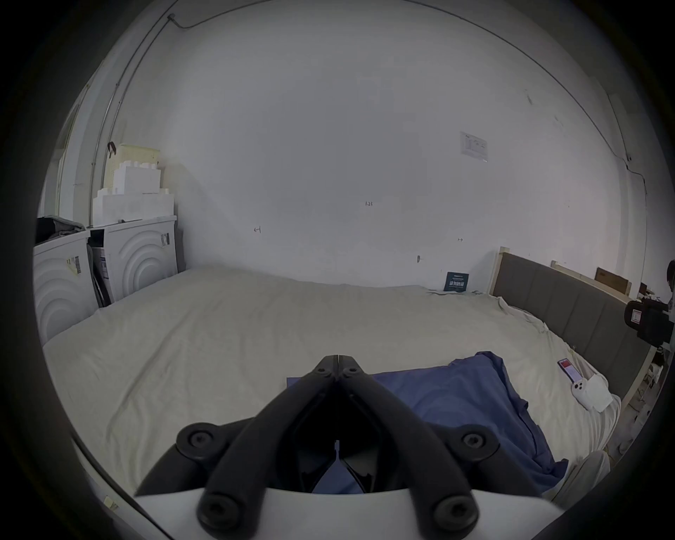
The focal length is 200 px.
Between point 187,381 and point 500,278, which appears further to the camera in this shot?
point 500,278

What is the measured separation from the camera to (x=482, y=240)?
107.9 cm

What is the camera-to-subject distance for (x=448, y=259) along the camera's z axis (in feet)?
3.685

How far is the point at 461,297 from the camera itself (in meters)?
1.007

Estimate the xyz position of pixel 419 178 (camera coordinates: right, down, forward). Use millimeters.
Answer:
(465, -529, 1006)

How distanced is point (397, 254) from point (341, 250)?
0.331 metres

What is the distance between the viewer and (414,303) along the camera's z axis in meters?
0.908

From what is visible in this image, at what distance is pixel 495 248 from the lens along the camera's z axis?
1.086 metres

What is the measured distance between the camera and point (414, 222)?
1.074 m

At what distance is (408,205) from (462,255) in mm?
488

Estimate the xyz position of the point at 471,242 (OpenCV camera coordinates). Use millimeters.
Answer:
(858, -179, 1088)

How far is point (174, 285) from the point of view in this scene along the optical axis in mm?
758

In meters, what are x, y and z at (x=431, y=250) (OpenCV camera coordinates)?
(0.563, -0.123, 1.112)

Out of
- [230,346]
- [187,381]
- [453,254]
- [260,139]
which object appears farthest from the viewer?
[453,254]

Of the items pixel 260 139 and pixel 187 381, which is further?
pixel 260 139

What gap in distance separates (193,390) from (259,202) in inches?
40.27

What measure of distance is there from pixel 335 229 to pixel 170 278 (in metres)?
0.972

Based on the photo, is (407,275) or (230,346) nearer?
(230,346)

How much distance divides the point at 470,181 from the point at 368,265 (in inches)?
33.56

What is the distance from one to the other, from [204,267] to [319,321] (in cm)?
90.8

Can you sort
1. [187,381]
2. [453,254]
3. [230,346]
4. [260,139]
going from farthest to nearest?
1. [453,254]
2. [260,139]
3. [230,346]
4. [187,381]

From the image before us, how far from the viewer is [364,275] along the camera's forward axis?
116.3 centimetres

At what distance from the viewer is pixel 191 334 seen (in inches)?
18.88
